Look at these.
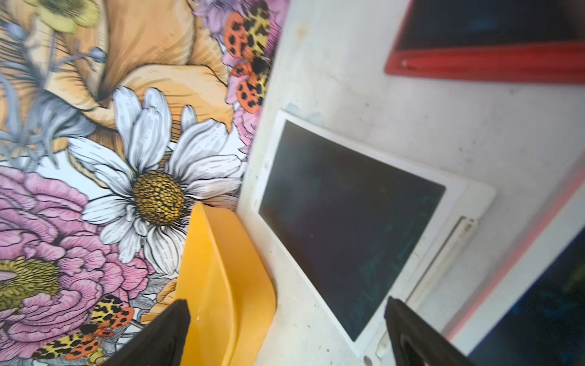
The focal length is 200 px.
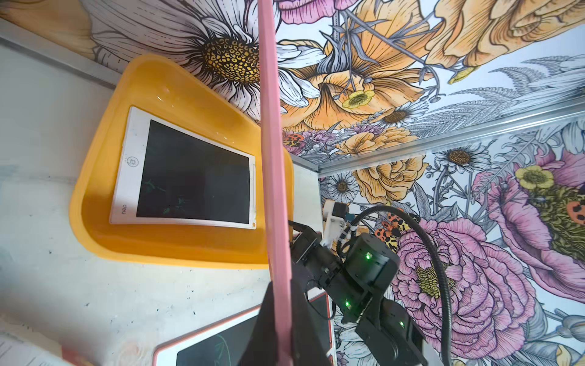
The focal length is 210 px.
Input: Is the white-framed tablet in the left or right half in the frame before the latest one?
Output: right
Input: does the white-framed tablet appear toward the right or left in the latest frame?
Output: left
